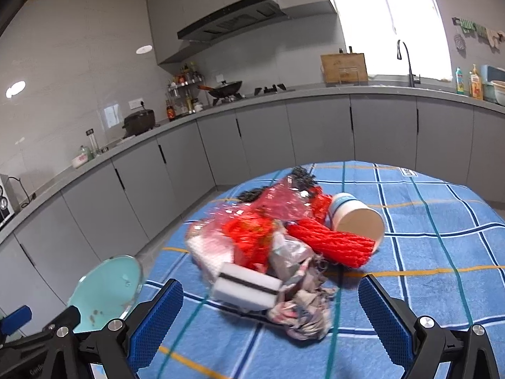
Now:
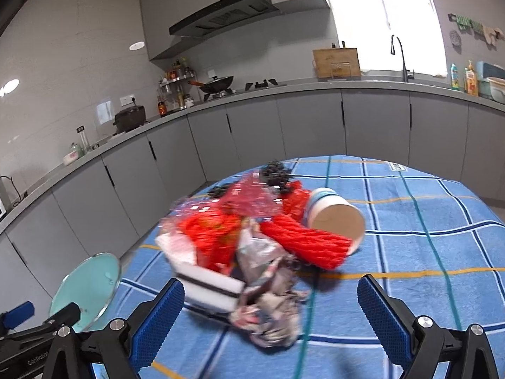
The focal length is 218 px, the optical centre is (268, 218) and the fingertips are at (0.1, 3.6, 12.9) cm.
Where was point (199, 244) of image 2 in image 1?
[241, 245]
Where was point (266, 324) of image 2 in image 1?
[303, 318]
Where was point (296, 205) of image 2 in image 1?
[320, 209]
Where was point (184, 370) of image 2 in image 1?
[220, 366]
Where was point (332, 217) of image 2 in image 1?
[351, 221]
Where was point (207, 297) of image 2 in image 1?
[249, 295]
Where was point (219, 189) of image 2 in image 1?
[249, 193]
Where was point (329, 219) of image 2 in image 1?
[347, 222]
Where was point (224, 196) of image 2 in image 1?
[256, 201]
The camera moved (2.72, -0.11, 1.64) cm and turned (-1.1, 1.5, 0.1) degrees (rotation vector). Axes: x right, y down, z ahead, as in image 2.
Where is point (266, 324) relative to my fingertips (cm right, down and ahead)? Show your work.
Same point in image 1: (303, 318)
Lens distortion: too large to triangulate
Depth ~ 15.6 cm
Right of the camera ~ -0.1 cm
Down from the camera ~ 8.3 cm
Offset = (right, down, depth) - fingertips = (-0.1, 8.3, 15.6) - (0.1, 3.6, 12.9) = (-0.2, 4.7, 2.7) cm
Between the fingers? no
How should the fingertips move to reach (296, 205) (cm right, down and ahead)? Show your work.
Same point in image 1: (320, 209)
Lens distortion: too large to triangulate
Depth ~ 28.1 cm
Right of the camera = (x - centre x) * depth / focal length = (296 - 268) * 28.1 / 218 = 3.6 cm
Down from the camera = (y - centre y) * depth / focal length = (205 - 218) * 28.1 / 218 = -1.7 cm
Offset = (right, down, depth) - fingertips = (3.6, -1.7, 28.1) - (0.1, 3.6, 12.9) = (3.5, -5.3, 15.2) cm
Between the fingers? no
